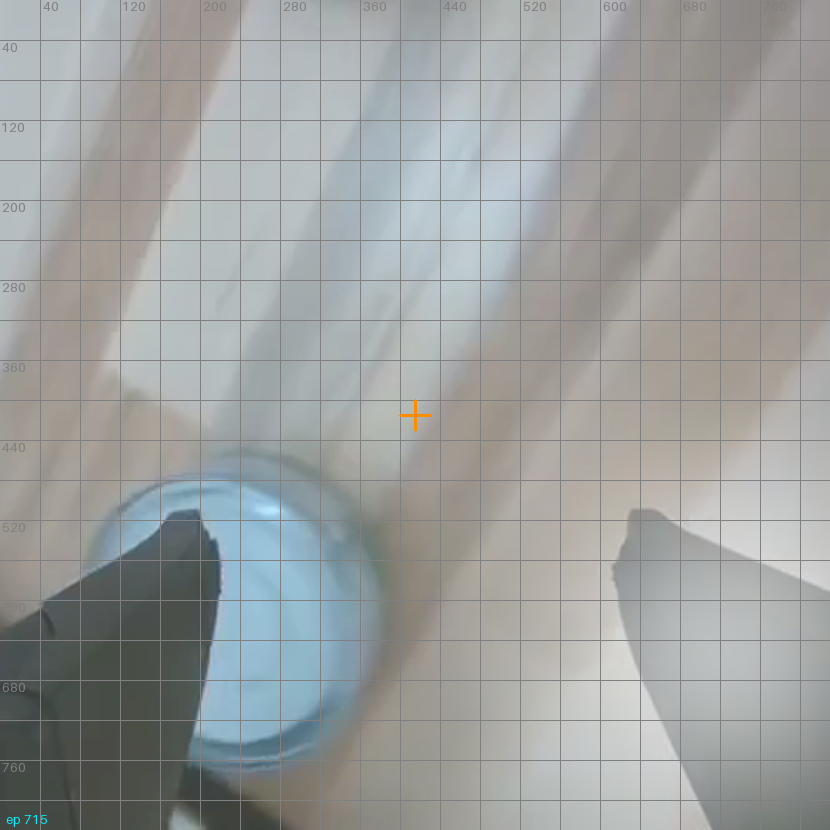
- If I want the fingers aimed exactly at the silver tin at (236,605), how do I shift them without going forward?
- 0.041 m to the left and 0.065 m down
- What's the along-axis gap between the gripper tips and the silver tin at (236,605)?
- 0.083 m
